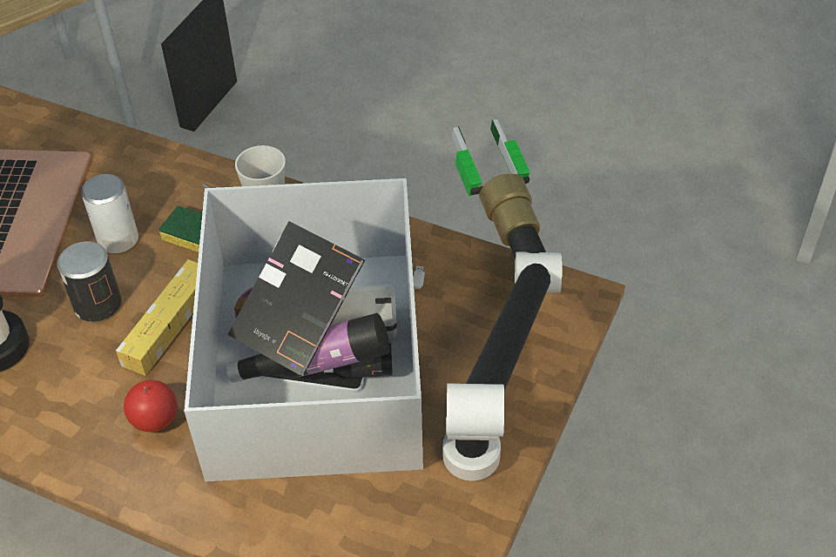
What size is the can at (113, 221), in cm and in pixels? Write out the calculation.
Physical size ~ 13.1 cm
Edge pixels: (97, 175), (123, 251)
Size in pixels = sqrt((123 - 97)**2 + (251 - 175)**2) = 80 px
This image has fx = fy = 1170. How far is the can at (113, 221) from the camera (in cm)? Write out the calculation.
Depth = focal length * physical size / size in pixels = 1170 * 13.1 / 80 = 191.6 cm
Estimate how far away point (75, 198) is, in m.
1.96
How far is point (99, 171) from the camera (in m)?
2.01
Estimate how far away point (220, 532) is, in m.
1.56
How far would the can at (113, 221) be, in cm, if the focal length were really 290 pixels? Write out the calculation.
Depth = focal length * physical size / size in pixels = 290 * 13.1 / 80 = 47.5 cm
